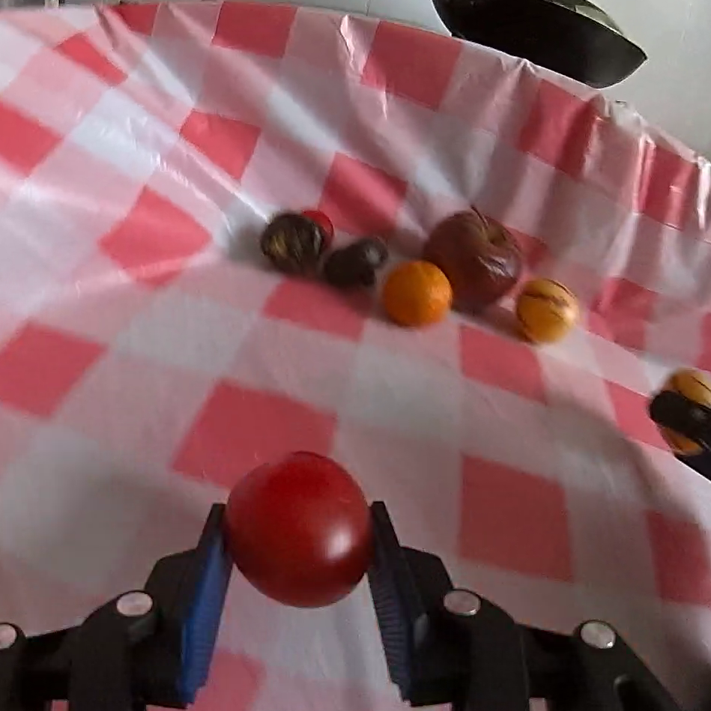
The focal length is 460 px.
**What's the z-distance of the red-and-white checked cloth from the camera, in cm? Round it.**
About 20 centimetres from the camera.

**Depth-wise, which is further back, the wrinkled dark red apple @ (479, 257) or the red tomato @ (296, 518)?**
Looks like the wrinkled dark red apple.

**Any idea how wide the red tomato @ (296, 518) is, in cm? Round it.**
It measures about 4 centimetres.

